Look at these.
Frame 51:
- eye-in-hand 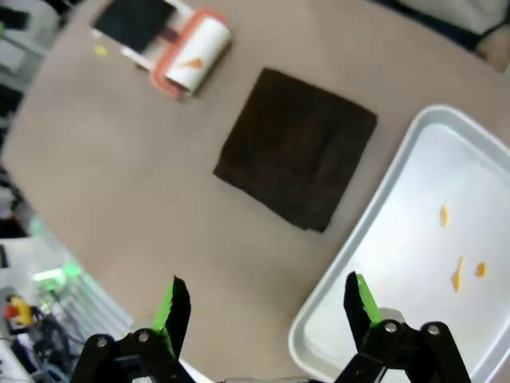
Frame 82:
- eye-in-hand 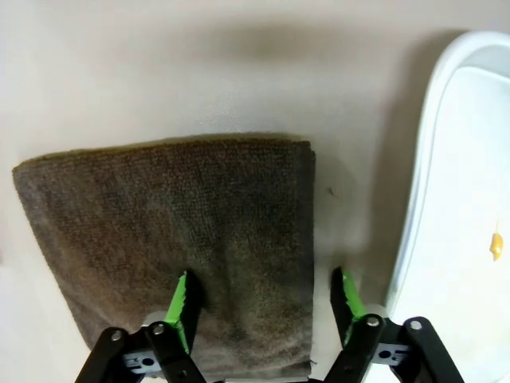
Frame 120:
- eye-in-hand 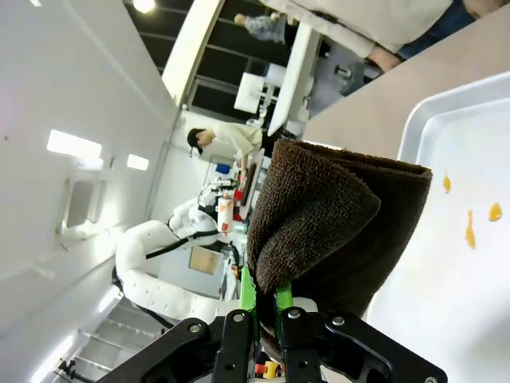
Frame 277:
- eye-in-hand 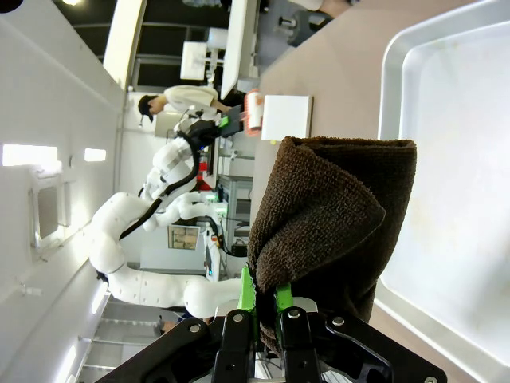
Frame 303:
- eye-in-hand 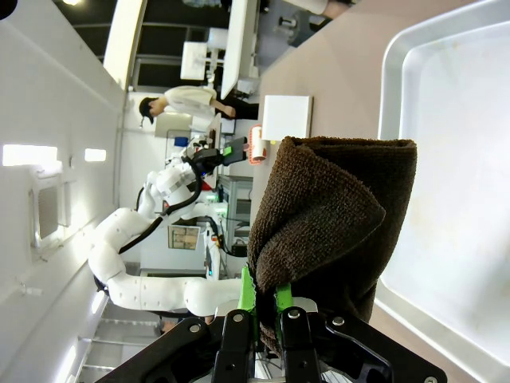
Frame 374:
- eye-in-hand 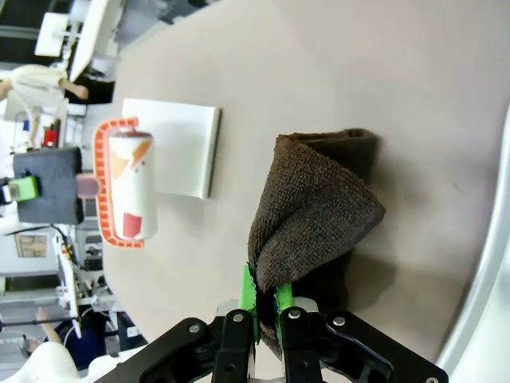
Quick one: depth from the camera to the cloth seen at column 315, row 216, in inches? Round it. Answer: 5
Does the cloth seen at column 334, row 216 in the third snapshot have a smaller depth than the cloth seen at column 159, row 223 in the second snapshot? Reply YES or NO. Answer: YES
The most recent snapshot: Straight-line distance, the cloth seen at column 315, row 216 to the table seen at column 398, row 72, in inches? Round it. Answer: 5
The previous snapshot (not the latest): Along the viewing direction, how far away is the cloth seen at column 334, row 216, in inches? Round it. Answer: 4
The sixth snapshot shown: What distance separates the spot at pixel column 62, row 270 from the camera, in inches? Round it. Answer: 79
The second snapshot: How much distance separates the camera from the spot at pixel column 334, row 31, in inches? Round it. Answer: 4
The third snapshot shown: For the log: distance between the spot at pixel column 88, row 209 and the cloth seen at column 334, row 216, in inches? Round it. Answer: 134
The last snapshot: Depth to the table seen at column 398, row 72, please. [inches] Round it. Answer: 7
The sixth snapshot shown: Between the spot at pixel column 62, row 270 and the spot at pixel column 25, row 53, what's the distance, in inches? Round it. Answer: 156
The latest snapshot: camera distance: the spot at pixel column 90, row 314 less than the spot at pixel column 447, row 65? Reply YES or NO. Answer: NO
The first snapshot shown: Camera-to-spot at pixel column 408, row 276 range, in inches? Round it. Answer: 12
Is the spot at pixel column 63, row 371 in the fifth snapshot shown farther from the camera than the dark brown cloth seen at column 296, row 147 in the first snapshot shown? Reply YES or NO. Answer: YES
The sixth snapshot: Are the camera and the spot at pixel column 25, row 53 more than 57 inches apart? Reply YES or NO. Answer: YES
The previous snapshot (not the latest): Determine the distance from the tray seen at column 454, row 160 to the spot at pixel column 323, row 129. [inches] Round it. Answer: 13
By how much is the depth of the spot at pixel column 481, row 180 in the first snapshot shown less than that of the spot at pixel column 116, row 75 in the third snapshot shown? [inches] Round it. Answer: 98
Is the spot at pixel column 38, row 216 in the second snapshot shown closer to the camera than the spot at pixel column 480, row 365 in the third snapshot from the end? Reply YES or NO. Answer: YES
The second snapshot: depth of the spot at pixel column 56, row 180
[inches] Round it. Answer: 5
